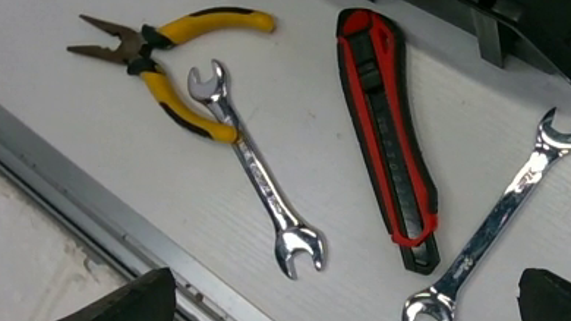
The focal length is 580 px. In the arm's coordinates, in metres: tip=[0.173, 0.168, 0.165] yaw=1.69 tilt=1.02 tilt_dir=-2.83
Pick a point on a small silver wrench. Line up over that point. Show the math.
Small silver wrench: pixel (437, 301)
Going straight down, the gripper lands at: (443, 282)
Error right in the image: about -0.003 m
Error up in the image: about -0.011 m
Image right, in the arm's axes = (cos(yaw), sin(yaw)) = (cos(1.69), sin(1.69)) = (-0.119, 0.993)
Image up, in the arm's axes = (-sin(yaw), cos(yaw)) = (-0.993, -0.119)
Move = error right * image right + error up * image up = -0.003 * (-0.119, 0.993) + (-0.011) * (-0.993, -0.119) = (0.011, -0.002) m
Target = tip + move = (0.173, 0.168) + (0.011, -0.002) = (0.184, 0.166) m
Distance to move = sqrt(0.011^2 + (-0.002)^2) = 0.011 m
Lined up to begin with (within 0.02 m)? 0.011 < 0.02, so yes
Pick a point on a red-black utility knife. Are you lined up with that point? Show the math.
Red-black utility knife: pixel (371, 44)
Going straight down, the gripper lands at: (443, 282)
Error right in the image: about -0.032 m
Error up in the image: about 0.133 m
Image right, in the arm's axes = (cos(yaw), sin(yaw)) = (cos(1.69), sin(1.69)) = (-0.119, 0.993)
Image up, in the arm's axes = (-sin(yaw), cos(yaw)) = (-0.993, -0.119)
Move = error right * image right + error up * image up = -0.032 * (-0.119, 0.993) + 0.133 * (-0.993, -0.119) = (-0.128, -0.048) m
Target = tip + move = (0.173, 0.168) + (-0.128, -0.048) = (0.045, 0.120) m
Distance to move = sqrt((-0.128)^2 + (-0.048)^2) = 0.137 m
Lined up (within 0.02 m)? 0.137 >= 0.02, so no
